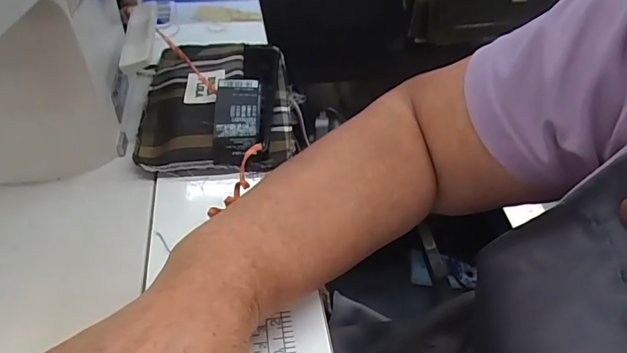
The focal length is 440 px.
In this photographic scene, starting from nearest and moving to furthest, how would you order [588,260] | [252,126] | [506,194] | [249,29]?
1. [588,260]
2. [506,194]
3. [252,126]
4. [249,29]

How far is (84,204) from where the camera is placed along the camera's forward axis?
32.3cm

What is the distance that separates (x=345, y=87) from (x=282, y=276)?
3.831ft

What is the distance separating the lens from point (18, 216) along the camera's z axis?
309mm

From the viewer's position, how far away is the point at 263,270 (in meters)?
0.226

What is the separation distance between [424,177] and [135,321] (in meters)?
0.207

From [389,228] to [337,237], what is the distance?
0.183 ft

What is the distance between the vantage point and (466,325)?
1.342 ft

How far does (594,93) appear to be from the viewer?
227mm

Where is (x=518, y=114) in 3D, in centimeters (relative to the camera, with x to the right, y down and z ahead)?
(12.2, -3.7, 26.4)

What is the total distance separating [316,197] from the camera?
26.8 cm

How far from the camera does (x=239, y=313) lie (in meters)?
0.209

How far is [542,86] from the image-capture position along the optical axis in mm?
252

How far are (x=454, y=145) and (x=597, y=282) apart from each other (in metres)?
0.123

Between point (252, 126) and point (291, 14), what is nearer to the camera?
point (252, 126)

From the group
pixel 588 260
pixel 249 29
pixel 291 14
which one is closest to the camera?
pixel 588 260

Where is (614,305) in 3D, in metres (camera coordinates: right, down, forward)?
(0.130, 0.056, 0.192)

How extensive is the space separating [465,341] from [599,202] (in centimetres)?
23.3

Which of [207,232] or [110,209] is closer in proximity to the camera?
[207,232]

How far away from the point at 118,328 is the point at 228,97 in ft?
0.742

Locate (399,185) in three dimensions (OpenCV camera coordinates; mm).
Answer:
(58, 6, 296)

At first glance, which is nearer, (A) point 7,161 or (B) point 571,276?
(B) point 571,276

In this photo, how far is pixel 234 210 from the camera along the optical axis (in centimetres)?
25.7
